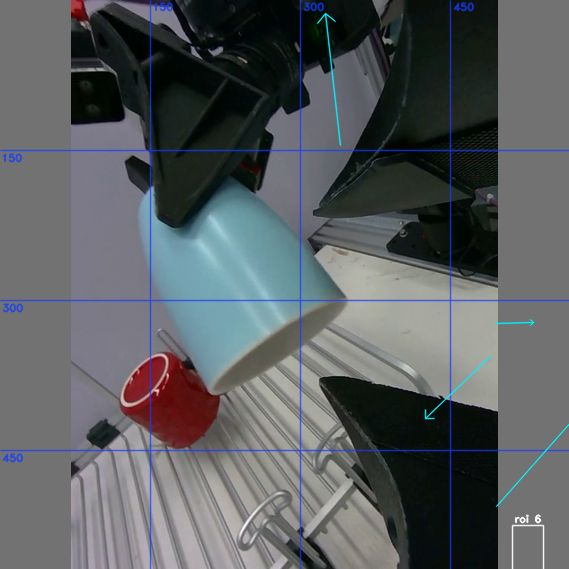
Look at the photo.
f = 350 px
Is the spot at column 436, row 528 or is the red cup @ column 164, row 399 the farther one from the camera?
red cup @ column 164, row 399
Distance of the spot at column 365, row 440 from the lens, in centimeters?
9.9
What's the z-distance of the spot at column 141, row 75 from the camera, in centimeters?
16.5
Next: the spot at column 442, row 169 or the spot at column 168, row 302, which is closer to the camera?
spot at column 442, row 169
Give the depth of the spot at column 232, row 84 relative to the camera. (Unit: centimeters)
17.0
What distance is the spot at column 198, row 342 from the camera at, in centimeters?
14.8
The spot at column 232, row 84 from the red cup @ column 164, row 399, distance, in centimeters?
32.3
